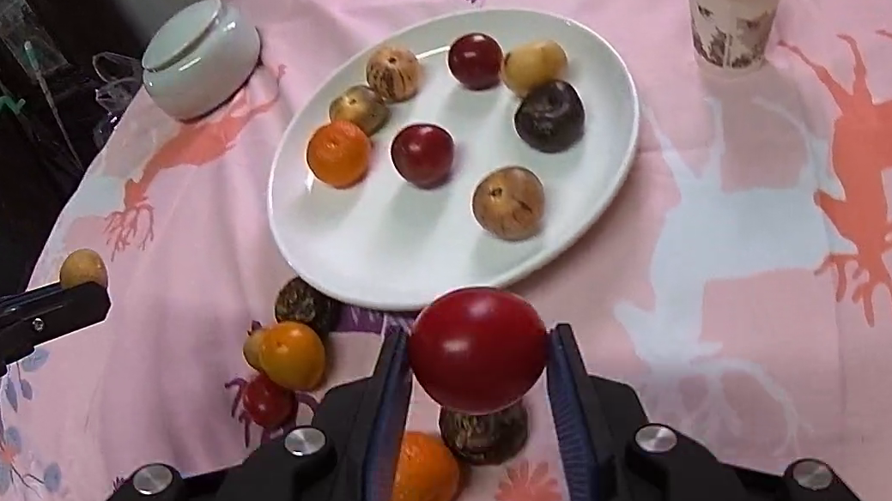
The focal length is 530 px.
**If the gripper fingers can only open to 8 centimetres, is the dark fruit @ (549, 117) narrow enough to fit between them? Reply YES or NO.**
YES

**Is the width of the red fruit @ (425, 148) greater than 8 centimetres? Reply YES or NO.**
NO

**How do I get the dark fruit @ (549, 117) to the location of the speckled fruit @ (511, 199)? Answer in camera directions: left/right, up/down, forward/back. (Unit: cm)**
2.6 to the left / 5.2 down / 3.9 back

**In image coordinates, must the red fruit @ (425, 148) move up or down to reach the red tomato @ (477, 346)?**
down

